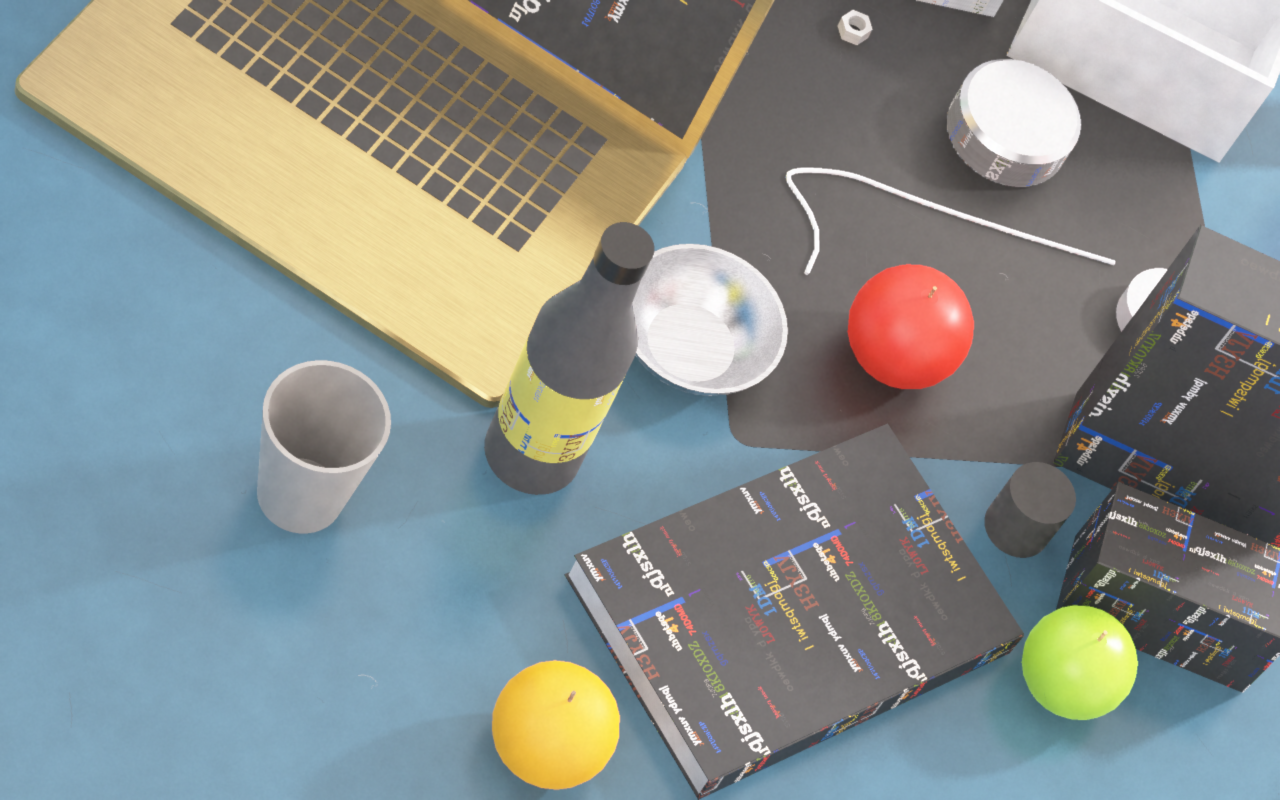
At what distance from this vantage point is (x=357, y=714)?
177.4 centimetres

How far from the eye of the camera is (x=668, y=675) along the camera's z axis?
1.807 metres

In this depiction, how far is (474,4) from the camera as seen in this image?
2.024 m

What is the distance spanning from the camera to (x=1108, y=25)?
208.6cm

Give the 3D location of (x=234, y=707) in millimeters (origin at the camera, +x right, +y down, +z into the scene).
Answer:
(-227, 172, 1757)

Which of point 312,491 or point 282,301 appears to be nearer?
point 312,491

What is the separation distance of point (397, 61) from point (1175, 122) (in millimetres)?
537

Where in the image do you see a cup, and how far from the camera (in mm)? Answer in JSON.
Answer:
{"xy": [320, 434], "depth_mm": 1824}

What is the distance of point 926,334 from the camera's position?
1.926 m

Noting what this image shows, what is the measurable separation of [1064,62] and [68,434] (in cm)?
73.7

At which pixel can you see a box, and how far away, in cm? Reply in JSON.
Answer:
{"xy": [1179, 585], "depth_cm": 187.2}

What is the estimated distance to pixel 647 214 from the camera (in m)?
2.001

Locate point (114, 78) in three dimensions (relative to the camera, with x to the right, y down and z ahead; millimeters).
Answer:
(-324, -198, 1935)

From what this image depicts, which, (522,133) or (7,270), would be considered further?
(522,133)

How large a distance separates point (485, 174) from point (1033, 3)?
0.422m

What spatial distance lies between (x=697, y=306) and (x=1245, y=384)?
0.345m

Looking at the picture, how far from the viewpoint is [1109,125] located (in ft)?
7.012

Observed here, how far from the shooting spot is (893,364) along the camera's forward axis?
1.935m
